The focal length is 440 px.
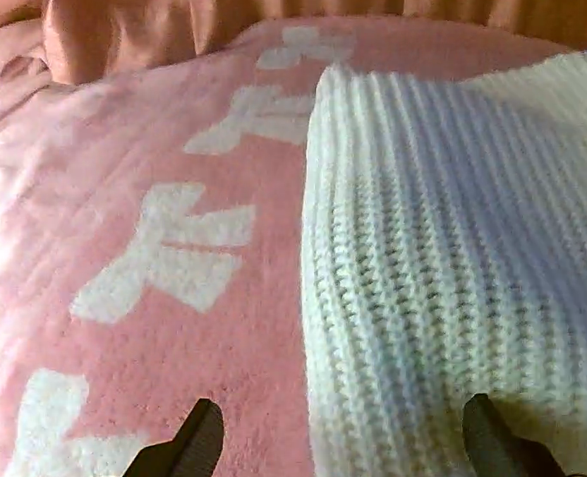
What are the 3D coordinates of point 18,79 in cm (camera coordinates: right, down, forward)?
(-33.1, -19.9, 41.9)

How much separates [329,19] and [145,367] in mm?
397

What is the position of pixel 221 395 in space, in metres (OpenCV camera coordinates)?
(-0.034, 0.071, 0.187)

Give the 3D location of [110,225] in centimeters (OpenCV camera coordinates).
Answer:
(-12.4, -1.1, 27.5)

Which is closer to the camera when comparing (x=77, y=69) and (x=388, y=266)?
(x=388, y=266)

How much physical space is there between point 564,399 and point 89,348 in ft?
0.722

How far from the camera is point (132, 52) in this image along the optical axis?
1.363ft

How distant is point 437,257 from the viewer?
130 millimetres

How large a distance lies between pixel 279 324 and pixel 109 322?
97 mm

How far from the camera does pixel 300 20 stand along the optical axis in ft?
1.428

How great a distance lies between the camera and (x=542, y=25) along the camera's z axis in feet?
1.266

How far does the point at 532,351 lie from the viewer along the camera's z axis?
0.105 meters

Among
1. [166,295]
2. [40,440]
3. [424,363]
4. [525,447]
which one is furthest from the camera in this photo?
[166,295]

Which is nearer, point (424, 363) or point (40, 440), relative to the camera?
point (424, 363)

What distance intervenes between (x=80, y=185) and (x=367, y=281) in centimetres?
27.0

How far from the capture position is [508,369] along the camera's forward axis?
106mm

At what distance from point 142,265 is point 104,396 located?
8.3 centimetres

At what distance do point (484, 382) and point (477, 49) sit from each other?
1.282ft

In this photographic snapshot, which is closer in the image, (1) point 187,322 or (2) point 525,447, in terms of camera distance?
(2) point 525,447

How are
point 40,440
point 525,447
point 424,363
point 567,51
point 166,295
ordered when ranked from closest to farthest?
point 525,447, point 424,363, point 40,440, point 166,295, point 567,51

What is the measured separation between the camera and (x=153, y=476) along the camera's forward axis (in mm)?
76

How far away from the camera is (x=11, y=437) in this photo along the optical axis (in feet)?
0.586

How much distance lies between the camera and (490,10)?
0.393m
